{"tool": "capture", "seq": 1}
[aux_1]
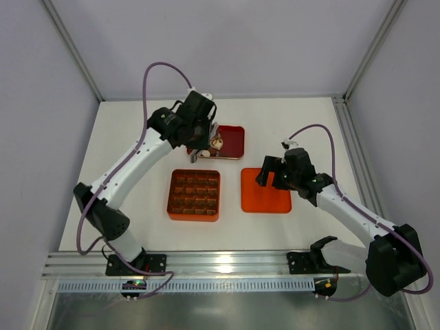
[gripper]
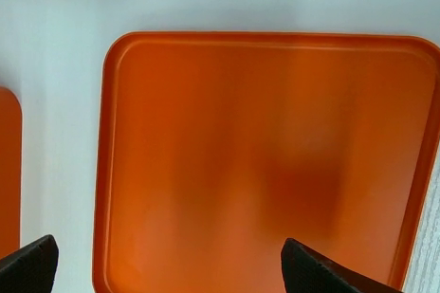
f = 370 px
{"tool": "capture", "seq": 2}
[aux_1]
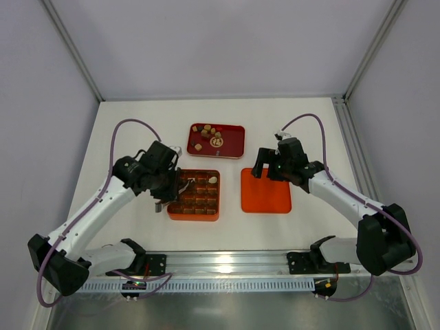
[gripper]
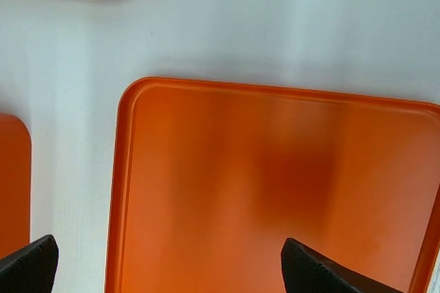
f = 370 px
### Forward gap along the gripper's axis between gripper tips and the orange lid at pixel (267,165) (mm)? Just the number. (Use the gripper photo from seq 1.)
70

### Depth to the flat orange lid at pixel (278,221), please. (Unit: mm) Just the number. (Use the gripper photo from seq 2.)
216

